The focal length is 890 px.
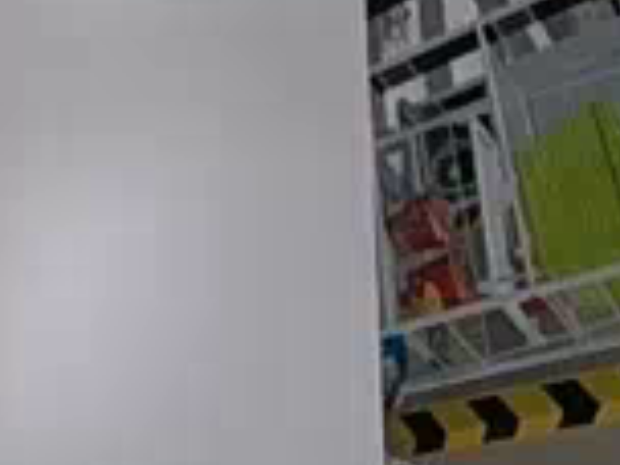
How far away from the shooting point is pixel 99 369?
1.137 ft

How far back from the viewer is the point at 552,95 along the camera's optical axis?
2.301 metres

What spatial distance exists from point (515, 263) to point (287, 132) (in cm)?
179.0

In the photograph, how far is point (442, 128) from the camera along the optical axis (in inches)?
101.93

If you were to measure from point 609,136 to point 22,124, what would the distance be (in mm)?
1580

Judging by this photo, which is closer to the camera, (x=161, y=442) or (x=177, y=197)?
(x=161, y=442)

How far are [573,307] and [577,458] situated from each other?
3.026 ft

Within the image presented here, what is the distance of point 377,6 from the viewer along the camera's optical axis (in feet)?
8.799

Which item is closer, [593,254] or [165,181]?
[165,181]

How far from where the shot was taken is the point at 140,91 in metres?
0.441

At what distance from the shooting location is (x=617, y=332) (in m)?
1.915

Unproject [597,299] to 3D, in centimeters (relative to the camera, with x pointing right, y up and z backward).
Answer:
(51.3, -12.7, -177.4)

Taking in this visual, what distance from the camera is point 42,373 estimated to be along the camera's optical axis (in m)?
0.318

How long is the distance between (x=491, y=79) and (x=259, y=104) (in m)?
1.702

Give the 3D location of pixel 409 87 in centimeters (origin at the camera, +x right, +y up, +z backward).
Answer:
(32.9, 50.8, -328.3)

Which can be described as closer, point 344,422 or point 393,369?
point 344,422

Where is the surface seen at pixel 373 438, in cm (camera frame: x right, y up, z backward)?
(3.5, -12.3, -54.3)

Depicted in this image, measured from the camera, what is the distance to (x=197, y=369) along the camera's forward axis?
40.7 centimetres

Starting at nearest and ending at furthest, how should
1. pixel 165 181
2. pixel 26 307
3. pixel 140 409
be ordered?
pixel 26 307 → pixel 140 409 → pixel 165 181

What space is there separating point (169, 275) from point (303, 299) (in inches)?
5.08

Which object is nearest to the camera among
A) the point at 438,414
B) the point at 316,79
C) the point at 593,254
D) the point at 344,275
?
the point at 344,275

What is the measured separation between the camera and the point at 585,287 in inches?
68.66

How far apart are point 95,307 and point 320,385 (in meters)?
0.183
